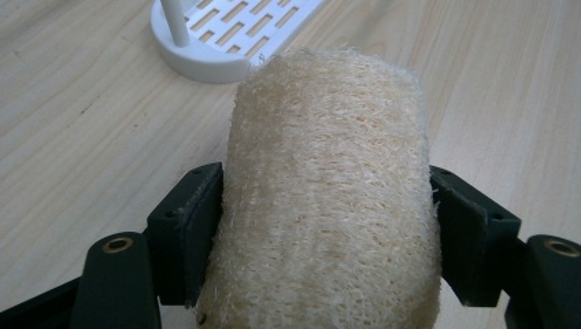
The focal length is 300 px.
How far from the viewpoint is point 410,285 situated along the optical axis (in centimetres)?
6.1

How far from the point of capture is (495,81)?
0.173m

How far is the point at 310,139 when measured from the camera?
0.067 metres

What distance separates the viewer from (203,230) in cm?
7.2

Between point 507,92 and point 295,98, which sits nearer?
point 295,98

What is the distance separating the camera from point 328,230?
0.059m

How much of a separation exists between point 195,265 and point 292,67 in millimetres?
54

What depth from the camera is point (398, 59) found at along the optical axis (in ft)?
0.569

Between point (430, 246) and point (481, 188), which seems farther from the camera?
point (481, 188)

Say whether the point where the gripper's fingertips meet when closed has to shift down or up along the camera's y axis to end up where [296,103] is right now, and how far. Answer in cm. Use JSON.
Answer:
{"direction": "up", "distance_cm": 2.1}

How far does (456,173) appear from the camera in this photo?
0.477 ft

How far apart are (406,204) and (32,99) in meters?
0.173

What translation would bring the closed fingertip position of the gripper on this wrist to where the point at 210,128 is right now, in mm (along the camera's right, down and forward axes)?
(-49, -24, 31)

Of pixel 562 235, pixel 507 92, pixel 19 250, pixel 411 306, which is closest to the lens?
pixel 411 306

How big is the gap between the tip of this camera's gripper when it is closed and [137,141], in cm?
8.7

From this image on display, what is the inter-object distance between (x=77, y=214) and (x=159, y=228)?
8.4cm

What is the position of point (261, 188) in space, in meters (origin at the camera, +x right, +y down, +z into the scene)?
(-0.006, 0.006, 0.067)

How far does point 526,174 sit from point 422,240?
123 millimetres

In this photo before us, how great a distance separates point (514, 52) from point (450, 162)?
0.100 meters

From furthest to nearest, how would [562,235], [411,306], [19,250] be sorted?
[562,235], [19,250], [411,306]

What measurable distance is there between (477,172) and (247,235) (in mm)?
133

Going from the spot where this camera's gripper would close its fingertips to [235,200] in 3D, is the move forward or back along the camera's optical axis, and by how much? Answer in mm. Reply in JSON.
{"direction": "back", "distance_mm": 40}

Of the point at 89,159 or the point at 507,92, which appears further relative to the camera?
the point at 507,92

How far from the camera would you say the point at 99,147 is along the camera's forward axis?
0.134 metres

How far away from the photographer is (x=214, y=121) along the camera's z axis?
0.477 feet

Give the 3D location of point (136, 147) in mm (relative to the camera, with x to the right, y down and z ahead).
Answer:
(-70, -8, 136)

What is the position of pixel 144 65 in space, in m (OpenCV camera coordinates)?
(-0.076, -0.052, 0.156)
